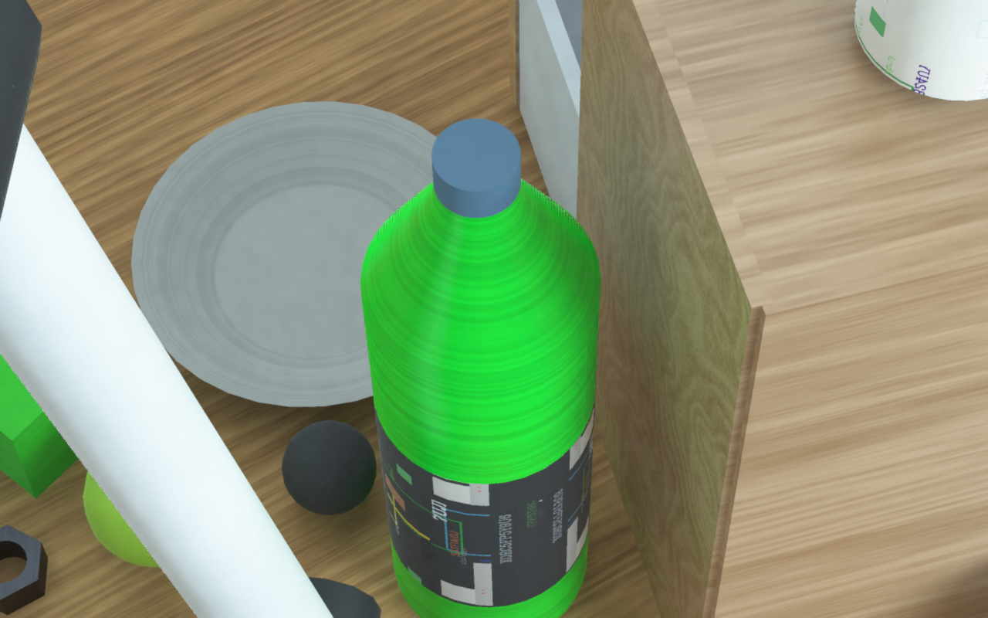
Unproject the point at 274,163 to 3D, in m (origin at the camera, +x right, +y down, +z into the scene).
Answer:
(-0.109, -0.072, 1.126)

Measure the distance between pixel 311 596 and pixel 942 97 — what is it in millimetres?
289

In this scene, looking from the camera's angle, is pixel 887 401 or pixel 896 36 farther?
pixel 887 401

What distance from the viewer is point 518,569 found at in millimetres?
940

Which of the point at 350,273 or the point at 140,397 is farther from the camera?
the point at 350,273

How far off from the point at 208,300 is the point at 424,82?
0.169m

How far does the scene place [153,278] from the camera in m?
1.081

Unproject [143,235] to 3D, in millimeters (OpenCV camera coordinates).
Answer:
(-169, -36, 1090)

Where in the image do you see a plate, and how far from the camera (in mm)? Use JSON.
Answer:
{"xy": [275, 247], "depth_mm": 1108}

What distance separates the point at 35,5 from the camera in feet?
3.919

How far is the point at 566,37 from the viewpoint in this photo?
1.015 m

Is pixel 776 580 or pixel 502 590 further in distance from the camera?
pixel 502 590

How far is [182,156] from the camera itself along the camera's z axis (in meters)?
1.113

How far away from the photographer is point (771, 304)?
0.708 metres

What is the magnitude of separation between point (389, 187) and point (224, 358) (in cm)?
12.6

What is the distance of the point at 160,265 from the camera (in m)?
1.088

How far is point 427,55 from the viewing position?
1.174m

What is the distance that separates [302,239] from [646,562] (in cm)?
24.0
